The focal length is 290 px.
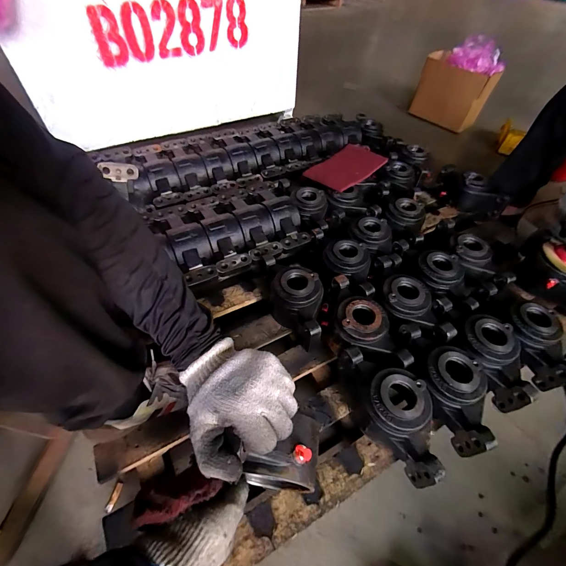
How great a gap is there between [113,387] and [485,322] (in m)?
0.632

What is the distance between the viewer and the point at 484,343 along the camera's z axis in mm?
540

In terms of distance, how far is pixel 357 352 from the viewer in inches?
20.71

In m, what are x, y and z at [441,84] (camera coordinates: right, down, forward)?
(0.801, -1.006, 1.481)

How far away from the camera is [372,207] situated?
2.673 feet

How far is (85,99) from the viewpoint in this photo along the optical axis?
3.329ft

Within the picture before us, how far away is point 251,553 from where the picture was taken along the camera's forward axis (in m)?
0.411

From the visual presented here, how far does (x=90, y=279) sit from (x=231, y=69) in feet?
4.169

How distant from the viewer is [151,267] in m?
0.300

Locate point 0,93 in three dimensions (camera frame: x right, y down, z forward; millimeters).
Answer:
(-204, -137, 211)

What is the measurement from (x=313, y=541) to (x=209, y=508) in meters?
0.303

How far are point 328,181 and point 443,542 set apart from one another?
0.823 m

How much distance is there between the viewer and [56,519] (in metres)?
0.494

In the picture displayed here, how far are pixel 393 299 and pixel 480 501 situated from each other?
0.403m

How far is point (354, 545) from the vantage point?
0.497 m

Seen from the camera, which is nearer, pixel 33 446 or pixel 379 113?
pixel 33 446

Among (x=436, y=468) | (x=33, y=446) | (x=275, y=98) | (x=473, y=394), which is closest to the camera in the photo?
(x=436, y=468)

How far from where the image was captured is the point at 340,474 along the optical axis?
1.554ft

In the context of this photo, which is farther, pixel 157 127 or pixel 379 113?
pixel 379 113

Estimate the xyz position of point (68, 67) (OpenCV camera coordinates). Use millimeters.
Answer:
(-697, -700, 947)

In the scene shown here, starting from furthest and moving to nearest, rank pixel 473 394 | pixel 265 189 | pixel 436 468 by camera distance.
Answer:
1. pixel 265 189
2. pixel 473 394
3. pixel 436 468

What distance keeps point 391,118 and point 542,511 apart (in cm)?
183.7

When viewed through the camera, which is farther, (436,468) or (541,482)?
(541,482)
